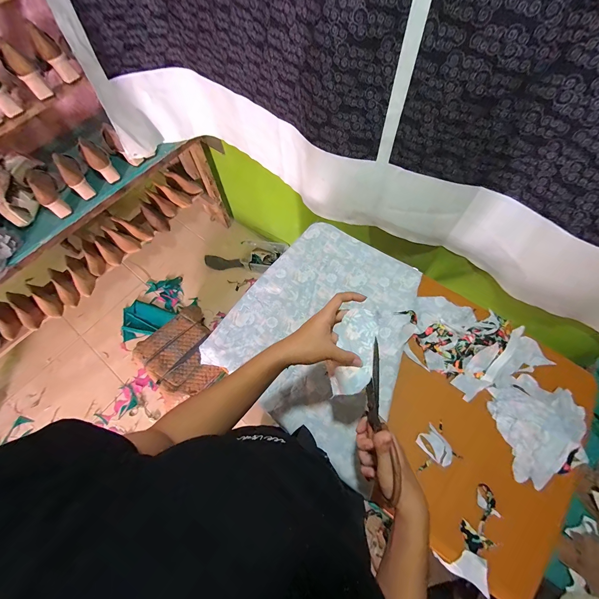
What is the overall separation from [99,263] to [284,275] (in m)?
1.107

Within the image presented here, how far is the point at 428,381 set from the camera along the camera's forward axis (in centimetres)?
60.8

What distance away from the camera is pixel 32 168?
93.5 centimetres

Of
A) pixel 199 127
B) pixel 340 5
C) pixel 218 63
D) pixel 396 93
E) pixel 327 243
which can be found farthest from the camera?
pixel 199 127

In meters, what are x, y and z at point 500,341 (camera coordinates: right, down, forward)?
(0.442, 0.093, 0.617)

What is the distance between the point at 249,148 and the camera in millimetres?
1053

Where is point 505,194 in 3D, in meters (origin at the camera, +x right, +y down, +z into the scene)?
(0.458, -0.233, 0.622)

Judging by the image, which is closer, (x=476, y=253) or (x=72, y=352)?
(x=476, y=253)

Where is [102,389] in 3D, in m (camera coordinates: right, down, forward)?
(-0.962, 0.439, 1.365)

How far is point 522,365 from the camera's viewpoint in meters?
0.608

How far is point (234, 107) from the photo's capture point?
972 mm

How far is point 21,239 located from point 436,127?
125.5cm

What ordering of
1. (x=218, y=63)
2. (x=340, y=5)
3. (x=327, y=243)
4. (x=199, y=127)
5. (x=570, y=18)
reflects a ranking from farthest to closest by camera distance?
(x=199, y=127)
(x=218, y=63)
(x=327, y=243)
(x=340, y=5)
(x=570, y=18)

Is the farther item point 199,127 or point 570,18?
point 199,127

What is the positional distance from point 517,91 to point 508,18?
4.23 inches

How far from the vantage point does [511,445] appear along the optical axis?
0.549 m

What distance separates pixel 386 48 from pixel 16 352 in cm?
203.6

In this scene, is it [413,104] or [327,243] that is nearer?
[413,104]

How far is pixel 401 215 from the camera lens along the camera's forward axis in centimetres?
80.2

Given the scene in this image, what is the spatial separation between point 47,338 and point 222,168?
50.74 inches

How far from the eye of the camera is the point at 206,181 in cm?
143.9

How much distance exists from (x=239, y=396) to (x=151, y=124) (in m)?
1.179

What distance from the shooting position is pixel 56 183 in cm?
98.4
